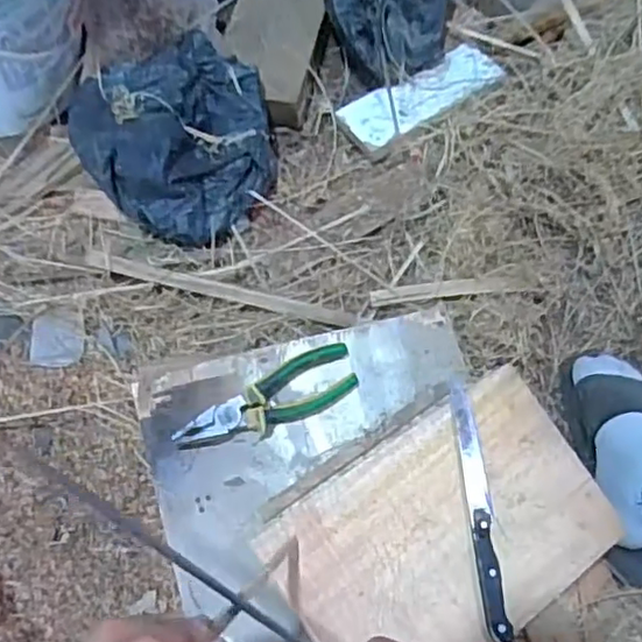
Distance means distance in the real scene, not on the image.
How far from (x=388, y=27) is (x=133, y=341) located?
53.7cm

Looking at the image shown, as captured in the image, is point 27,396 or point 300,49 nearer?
point 27,396

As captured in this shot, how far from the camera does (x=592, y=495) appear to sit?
0.60 m

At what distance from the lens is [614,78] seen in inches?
34.33

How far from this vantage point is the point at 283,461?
0.60 metres

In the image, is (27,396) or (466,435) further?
(27,396)

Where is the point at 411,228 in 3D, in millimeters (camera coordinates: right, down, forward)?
(119, -118, 888)

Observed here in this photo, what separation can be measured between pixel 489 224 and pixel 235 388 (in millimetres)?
429

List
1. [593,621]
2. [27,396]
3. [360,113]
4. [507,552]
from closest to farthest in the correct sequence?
[507,552] < [593,621] < [27,396] < [360,113]

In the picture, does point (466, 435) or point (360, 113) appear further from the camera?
point (360, 113)

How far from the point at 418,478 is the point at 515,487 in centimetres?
9.1

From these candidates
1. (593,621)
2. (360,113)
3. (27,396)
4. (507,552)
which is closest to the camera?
(507,552)

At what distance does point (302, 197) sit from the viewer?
928mm

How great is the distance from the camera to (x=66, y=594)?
758 mm

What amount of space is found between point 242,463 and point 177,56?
0.53 metres

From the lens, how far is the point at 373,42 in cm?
92.8

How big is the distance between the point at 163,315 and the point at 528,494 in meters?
0.48

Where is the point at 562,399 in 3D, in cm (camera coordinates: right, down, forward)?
(30.6, 9.9, 83.9)

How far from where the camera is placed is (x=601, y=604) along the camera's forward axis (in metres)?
0.72

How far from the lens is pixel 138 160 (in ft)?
2.73

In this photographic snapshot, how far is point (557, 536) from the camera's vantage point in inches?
22.70

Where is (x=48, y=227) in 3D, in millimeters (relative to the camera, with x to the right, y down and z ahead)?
(-359, -120, 932)

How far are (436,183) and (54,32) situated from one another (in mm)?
493
